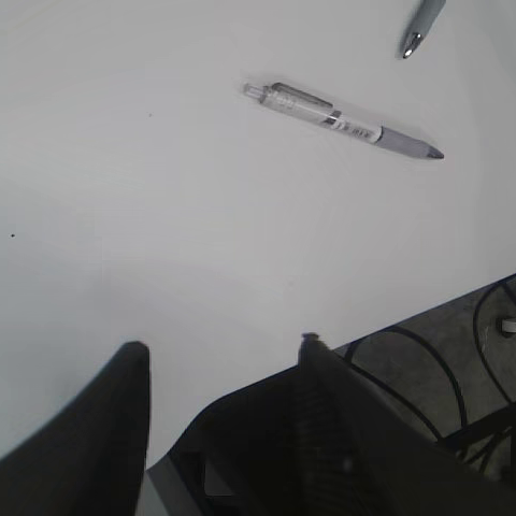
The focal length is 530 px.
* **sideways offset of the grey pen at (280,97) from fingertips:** right by 3.5 cm
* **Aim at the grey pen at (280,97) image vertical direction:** up
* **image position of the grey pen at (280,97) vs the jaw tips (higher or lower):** higher
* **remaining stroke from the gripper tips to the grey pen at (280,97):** 22.1 cm
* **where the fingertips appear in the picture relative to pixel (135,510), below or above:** above
